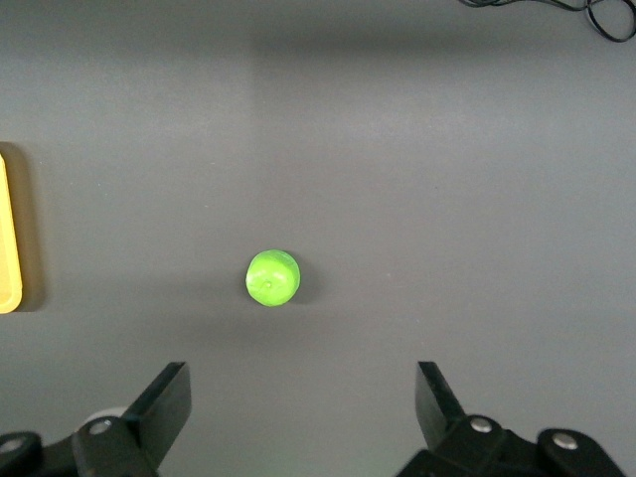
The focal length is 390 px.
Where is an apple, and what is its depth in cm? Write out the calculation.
Location: (273, 277)
Endpoints: (273, 249), (273, 306)
Apparent span = 306 - 249 = 57 px
True span ≈ 8.1 cm
Distance = focal length * true span / apparent span = 390 * 8.1 / 57 = 55.4 cm
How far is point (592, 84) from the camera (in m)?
0.523
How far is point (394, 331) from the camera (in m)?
0.594
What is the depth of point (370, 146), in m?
0.548
